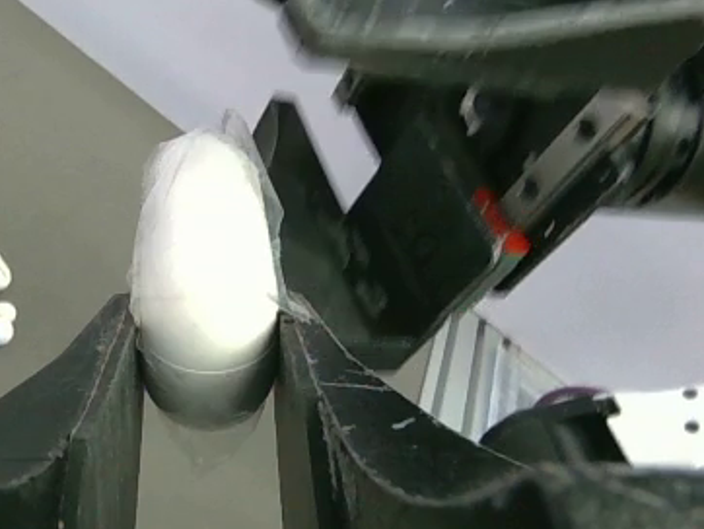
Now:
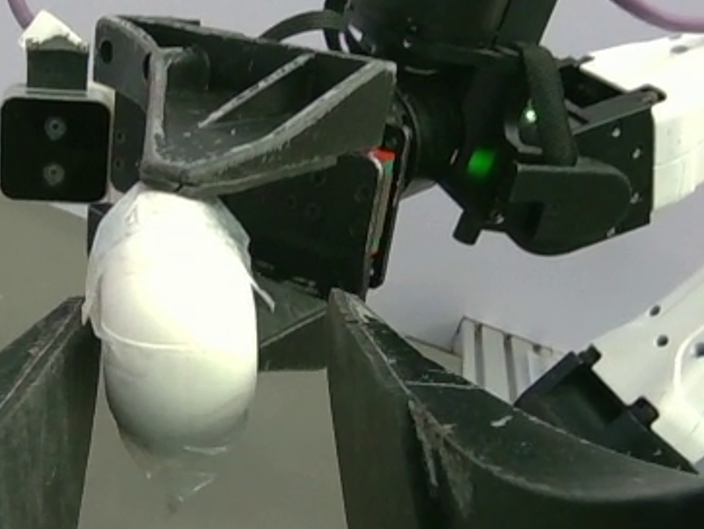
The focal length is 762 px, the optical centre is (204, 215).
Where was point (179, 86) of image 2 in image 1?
moved
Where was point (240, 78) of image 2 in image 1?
moved
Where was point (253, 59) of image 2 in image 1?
moved
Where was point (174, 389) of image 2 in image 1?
moved
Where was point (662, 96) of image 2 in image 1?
out of view
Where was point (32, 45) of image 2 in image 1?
moved
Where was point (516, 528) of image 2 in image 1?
on the gripper
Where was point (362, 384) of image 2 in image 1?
on the gripper
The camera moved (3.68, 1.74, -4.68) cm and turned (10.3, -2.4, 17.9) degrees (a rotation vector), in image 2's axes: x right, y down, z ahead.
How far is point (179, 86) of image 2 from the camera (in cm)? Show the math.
In image 1: it moved, so can't triangulate
Estimated depth ~ 19.8 cm
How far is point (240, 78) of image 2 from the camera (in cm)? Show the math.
In image 1: it moved, so can't triangulate
Estimated depth ~ 21.6 cm
